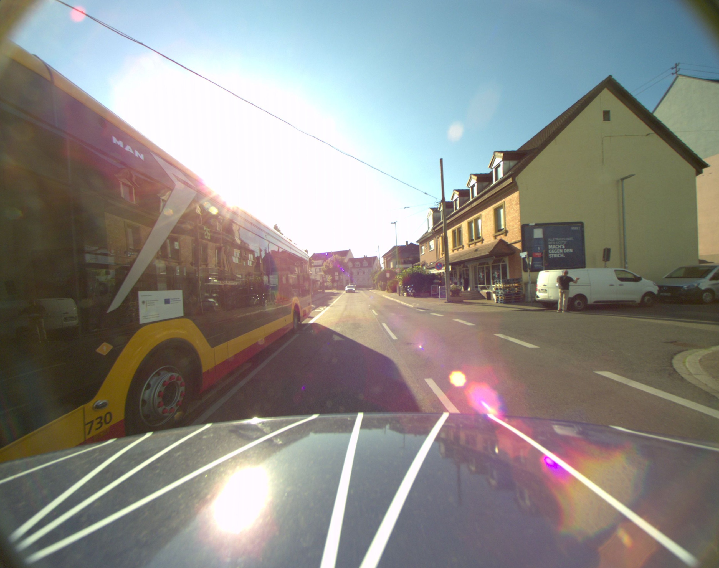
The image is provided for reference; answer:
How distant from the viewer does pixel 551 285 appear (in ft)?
39.4

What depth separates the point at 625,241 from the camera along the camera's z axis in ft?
49.5

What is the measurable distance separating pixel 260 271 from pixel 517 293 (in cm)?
1452

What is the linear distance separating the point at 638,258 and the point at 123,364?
76.1 feet

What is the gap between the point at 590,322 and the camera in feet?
29.2

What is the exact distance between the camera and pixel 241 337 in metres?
4.44

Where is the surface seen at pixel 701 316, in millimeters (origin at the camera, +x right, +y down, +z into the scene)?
(12448, 1071, 9225)

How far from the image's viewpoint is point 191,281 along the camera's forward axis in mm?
4498

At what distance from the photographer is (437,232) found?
95.7 ft

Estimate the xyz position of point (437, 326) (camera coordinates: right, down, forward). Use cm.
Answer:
(284, 146, 943)

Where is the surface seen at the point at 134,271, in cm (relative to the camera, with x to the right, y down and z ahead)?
(-211, -14, 236)

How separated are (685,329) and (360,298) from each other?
968 inches

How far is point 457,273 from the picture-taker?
28.6 m

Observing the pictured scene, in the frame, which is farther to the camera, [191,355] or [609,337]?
[609,337]

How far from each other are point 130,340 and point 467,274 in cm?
2291

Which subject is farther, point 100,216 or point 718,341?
point 718,341

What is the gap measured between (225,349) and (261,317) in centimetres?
161

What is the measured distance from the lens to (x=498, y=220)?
17383 mm

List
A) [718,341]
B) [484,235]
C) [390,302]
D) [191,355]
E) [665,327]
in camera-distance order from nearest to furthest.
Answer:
[191,355], [718,341], [665,327], [484,235], [390,302]

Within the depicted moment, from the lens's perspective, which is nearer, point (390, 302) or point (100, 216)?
point (100, 216)

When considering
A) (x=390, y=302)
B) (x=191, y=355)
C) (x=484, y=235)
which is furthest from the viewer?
(x=390, y=302)

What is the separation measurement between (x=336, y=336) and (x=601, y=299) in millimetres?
12026

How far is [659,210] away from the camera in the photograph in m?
15.4
